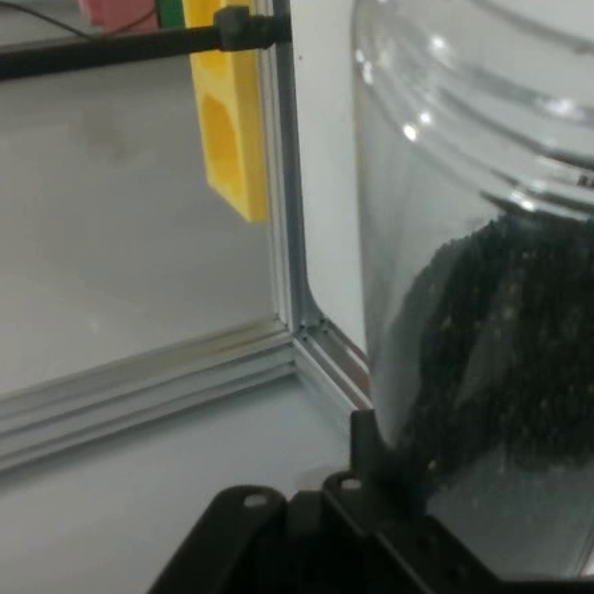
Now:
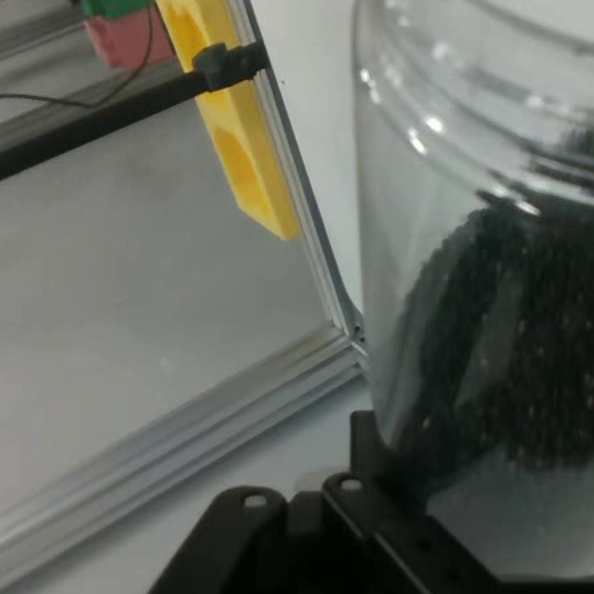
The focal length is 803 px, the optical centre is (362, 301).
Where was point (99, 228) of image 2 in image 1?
[47, 175]
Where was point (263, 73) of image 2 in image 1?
[272, 49]
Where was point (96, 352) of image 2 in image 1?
[21, 296]
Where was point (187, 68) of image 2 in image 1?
[193, 24]
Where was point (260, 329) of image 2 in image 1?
[198, 309]
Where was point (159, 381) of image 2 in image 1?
[82, 339]
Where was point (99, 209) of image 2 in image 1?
[51, 157]
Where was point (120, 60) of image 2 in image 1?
[103, 20]
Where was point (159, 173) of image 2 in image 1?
[121, 136]
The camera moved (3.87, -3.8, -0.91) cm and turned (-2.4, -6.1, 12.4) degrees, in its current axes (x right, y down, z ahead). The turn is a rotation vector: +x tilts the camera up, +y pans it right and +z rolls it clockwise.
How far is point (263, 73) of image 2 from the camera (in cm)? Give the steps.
Match in image 1: (272, 49)
Lens distortion: small
Corrected for the turn = (272, 49) rotated by (2.4, 6.1, -12.4) degrees = (301, 31)
Disparity in y = 31 - 73 = -42 px
Pixels from centre = 31 - 301 = -270 px
Depth = (focal length · move down - pixels from centre · move ahead) / disparity = (803 · (-3.8) - (-270) · (-0.91)) / (-42) = (-3051.4 - 245.7) / (-42) = -3297.1 / (-42) = 78.5 cm
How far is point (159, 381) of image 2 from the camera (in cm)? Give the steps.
Match in image 1: (82, 339)
Lens distortion: small
Corrected for the turn = (82, 339) rotated by (2.4, 6.1, -12.4) degrees = (185, 353)
Disparity in y = 353 - 381 = -28 px
Pixels from centre = 353 - 301 = 52 px
Depth = (focal length · move down - pixels from centre · move ahead) / disparity = (803 · (-3.8) - 52 · (-0.91)) / (-28) = (-3051.4 - (-47.32)) / (-28) = -3004.08 / (-28) = 107.3 cm
